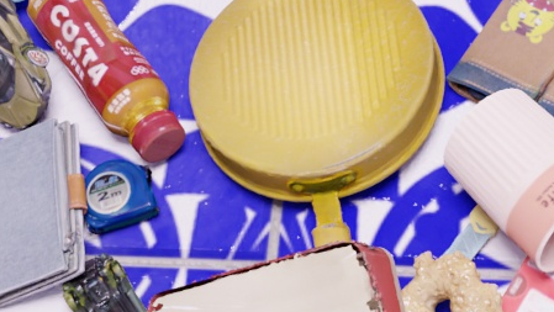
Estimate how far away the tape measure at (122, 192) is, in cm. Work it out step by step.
Opposite edges: (115, 158), (115, 230)
Actual span ≈ 5.6 cm
Apparent span = 230 - 158 = 72 px
Focal length ≈ 1130 px
Depth = focal length × actual span / apparent span = 1130 × 5.6 / 72 = 87.9 cm
